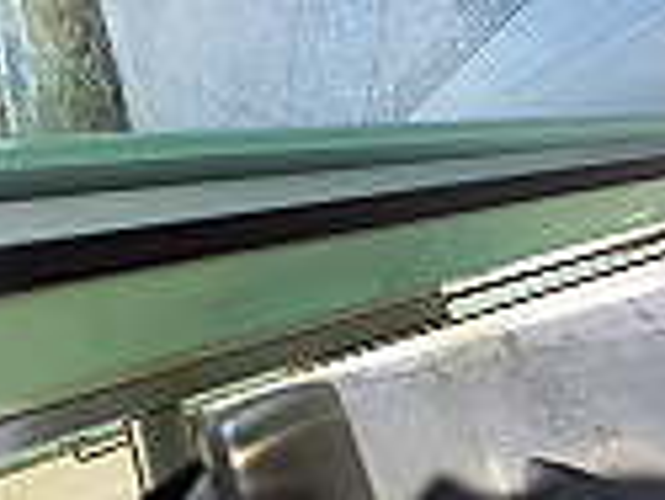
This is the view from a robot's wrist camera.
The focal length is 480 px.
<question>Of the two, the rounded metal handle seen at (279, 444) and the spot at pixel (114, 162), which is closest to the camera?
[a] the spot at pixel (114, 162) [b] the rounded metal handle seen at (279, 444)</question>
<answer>b</answer>
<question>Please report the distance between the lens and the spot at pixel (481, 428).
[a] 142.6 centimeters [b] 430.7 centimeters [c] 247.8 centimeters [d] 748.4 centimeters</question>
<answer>a</answer>
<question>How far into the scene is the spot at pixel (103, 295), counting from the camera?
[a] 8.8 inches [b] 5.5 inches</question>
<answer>b</answer>
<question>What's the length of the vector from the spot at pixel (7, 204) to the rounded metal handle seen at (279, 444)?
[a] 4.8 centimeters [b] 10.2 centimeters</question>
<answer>b</answer>
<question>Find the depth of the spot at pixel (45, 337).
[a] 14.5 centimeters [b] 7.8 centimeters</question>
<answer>a</answer>
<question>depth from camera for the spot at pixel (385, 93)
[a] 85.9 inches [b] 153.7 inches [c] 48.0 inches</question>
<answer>c</answer>
